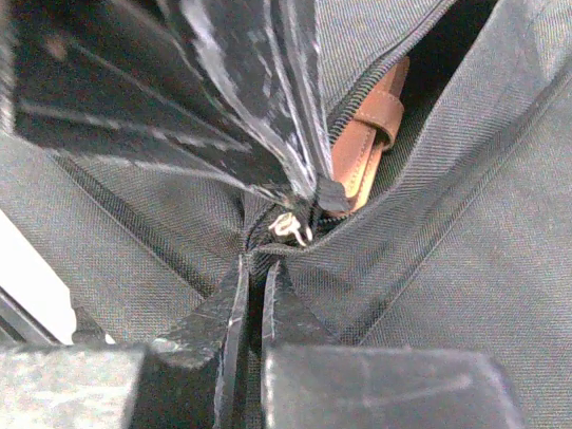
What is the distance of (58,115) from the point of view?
0.075 metres

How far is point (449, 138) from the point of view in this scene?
0.530ft

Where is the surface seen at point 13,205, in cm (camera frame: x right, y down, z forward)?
(-11.3, -0.4, 16.7)

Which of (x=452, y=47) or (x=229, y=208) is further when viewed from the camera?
(x=452, y=47)

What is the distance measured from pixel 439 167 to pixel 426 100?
61 millimetres

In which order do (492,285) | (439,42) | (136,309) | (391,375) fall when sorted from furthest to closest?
(439,42), (492,285), (136,309), (391,375)

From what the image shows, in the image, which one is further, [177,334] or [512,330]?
[512,330]

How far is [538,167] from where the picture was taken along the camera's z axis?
0.200m

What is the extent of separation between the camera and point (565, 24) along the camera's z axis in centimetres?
20.7

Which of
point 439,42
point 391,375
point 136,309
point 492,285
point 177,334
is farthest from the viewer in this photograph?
point 439,42

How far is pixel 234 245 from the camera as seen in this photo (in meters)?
0.151

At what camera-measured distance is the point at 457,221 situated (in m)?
0.189

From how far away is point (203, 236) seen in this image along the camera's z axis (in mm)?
154

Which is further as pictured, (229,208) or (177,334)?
(229,208)

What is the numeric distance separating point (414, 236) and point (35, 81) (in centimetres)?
15.1

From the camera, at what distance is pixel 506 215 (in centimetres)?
19.1

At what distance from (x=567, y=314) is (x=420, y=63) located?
0.132m

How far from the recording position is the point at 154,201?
0.159 meters

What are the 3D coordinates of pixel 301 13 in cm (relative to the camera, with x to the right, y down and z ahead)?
(0.3, -3.4, 7.0)

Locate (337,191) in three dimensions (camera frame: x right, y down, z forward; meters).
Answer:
(0.015, -0.007, 0.122)

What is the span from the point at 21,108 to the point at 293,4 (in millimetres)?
51

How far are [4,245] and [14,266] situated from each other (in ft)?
0.055

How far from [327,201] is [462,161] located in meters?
0.096
